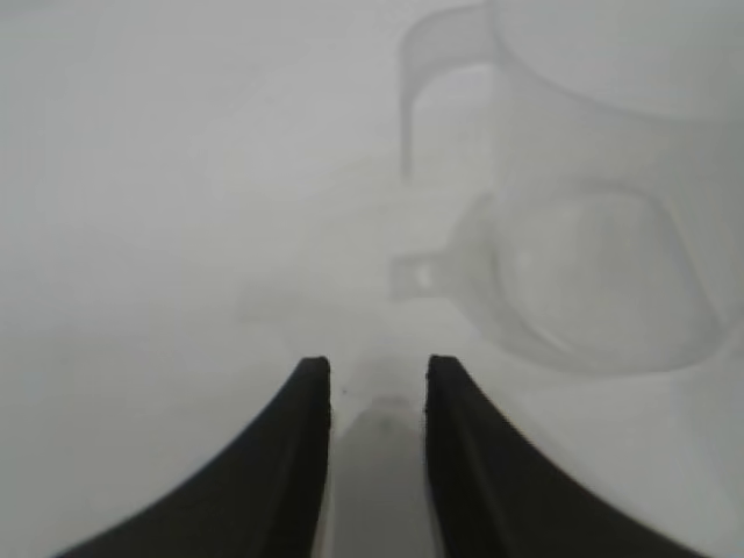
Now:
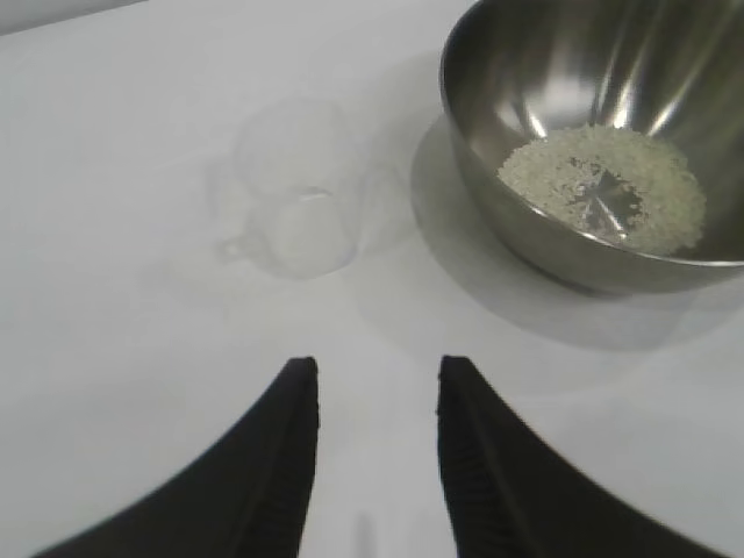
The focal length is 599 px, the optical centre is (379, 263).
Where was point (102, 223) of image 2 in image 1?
[209, 198]
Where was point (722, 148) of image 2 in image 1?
out of view
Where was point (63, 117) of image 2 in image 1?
[213, 50]
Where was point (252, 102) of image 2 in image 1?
[498, 50]
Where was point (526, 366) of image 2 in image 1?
out of view
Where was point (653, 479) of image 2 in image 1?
out of view
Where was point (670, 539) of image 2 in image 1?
on the gripper
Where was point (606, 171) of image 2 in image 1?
out of view
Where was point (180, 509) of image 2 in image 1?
on the gripper
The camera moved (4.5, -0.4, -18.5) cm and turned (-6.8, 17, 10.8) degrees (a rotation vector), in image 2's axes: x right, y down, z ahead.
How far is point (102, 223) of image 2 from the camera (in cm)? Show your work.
Same point in image 1: (209, 198)
Lens distortion: small
Corrected for the turn = (209, 198) rotated by (6.8, -17, -10.8) degrees = (-31, 167)
Parallax in x = -31 - 102 = -133 px
Pixels from centre = -31 - 379 = -410 px
Depth = (focal length * move right - pixels from centre * move ahead) / parallax = (599 * 4.5 - (-410) * (-18.5)) / (-133) = (2695.5 - 7585) / (-133) = -4889.5 / (-133) = 36.8 cm
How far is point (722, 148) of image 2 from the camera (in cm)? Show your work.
Same point in image 1: out of view, so can't triangulate
Depth by eye ≈ 36.4 cm
